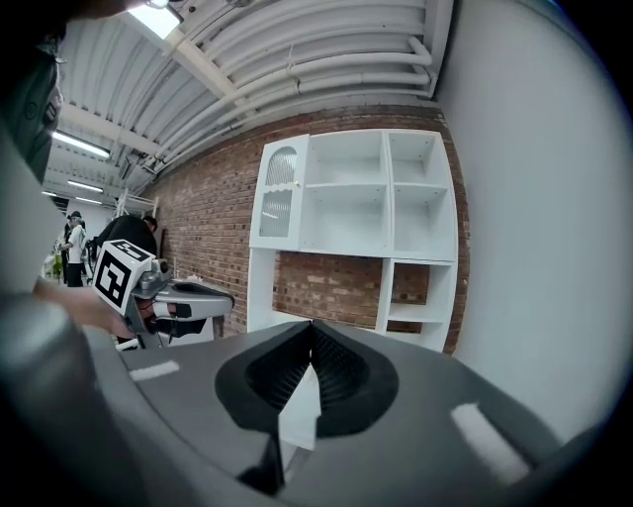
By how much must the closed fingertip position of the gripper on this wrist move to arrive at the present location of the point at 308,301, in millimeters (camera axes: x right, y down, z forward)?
(-37, 306, 892)

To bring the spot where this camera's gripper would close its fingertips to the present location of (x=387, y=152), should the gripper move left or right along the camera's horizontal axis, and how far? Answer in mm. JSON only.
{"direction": "right", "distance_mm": 349}

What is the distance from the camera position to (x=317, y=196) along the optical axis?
0.814 meters

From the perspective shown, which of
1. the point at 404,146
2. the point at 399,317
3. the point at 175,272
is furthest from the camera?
the point at 175,272

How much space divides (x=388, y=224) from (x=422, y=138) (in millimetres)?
526

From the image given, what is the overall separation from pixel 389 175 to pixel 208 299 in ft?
2.452

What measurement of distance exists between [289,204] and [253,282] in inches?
18.72

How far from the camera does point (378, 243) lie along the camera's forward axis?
81.6cm

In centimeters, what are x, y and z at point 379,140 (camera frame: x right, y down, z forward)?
(35.0, -59.0, 66.9)

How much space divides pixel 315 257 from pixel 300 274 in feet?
0.521

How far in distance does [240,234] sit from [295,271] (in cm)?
60.3

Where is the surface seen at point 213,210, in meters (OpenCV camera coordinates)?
(-1.049, -0.403, 1.358)

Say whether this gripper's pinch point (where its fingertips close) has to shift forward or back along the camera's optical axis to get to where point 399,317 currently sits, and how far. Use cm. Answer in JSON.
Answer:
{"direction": "forward", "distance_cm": 44.2}

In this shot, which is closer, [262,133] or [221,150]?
[262,133]

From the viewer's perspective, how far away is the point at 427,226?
73.6 centimetres

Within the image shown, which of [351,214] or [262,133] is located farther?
[262,133]

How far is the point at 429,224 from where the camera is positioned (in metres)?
0.715

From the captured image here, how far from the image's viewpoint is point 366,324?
2.865ft

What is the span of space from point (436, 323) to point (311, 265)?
0.790 metres

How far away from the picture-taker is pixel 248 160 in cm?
125.0

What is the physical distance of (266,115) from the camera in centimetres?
113.1

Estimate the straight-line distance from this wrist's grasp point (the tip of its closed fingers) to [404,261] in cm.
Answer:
58.6

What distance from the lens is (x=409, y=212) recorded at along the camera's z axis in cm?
77.1

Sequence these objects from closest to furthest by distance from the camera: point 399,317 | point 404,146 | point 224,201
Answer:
point 399,317
point 404,146
point 224,201

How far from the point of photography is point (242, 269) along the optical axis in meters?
1.190

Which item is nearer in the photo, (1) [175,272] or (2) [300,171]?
(2) [300,171]

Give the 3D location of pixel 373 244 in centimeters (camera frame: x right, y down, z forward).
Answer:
(33.7, -3.0, 82.5)
